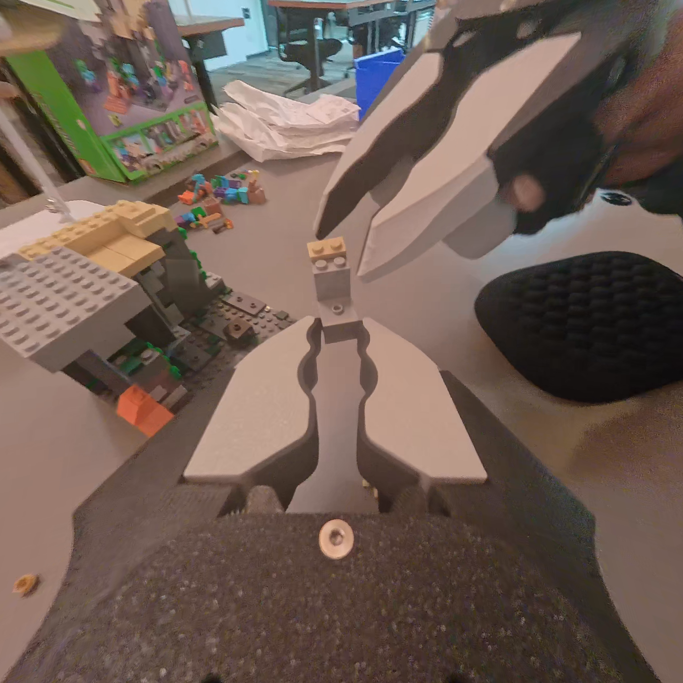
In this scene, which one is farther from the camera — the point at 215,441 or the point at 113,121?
the point at 113,121

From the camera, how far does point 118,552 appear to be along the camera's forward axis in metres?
0.050

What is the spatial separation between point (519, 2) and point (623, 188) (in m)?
0.108

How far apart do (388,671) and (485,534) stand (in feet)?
0.082

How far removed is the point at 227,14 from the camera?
13.668 ft

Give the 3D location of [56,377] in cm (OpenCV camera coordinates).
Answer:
(-21.4, 2.7, 21.5)

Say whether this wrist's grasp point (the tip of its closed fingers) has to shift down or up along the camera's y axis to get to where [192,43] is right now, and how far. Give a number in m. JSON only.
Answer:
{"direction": "up", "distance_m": 1.531}

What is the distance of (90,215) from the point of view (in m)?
0.356

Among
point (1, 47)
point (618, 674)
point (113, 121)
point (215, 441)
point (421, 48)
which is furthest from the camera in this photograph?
point (113, 121)

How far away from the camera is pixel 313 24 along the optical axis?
242.0 centimetres

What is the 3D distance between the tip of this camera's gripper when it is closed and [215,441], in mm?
87

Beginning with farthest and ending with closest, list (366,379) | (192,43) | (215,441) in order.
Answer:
1. (192,43)
2. (366,379)
3. (215,441)

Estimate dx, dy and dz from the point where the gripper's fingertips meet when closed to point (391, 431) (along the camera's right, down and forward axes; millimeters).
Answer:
(14, 32, -70)

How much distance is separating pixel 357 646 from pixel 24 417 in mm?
271

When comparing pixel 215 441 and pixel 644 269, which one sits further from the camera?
pixel 644 269

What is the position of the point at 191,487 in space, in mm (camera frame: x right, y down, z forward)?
(-32, 31, 60)

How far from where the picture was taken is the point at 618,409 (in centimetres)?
19.2

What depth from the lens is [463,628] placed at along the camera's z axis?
0.040 m

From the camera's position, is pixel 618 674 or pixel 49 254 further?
pixel 49 254

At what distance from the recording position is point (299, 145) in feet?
1.502

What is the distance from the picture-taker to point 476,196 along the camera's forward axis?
9.4 cm

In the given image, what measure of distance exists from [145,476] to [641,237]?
1.534 ft

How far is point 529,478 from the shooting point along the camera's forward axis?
6.3 centimetres

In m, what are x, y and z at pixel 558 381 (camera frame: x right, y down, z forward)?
(0.147, 0.027, 0.194)

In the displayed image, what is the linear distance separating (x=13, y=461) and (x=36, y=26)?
35.0 cm

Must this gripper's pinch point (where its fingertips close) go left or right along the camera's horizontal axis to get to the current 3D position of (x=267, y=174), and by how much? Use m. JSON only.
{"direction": "left", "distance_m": 0.109}

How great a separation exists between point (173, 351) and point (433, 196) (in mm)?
210
